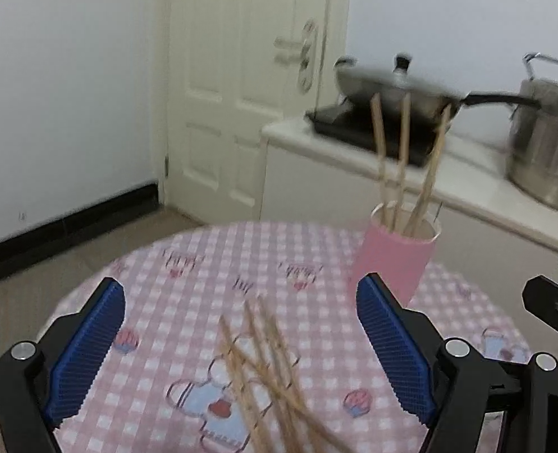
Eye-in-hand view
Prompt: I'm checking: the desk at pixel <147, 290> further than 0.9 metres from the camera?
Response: no

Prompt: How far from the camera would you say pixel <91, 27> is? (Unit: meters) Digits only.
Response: 1.152

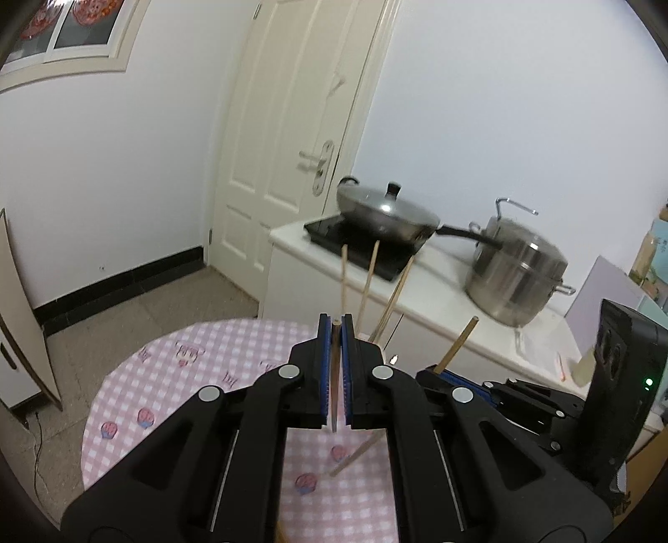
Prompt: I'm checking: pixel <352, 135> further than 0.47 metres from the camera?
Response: yes

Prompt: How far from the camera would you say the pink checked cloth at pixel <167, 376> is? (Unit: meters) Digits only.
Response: 0.299

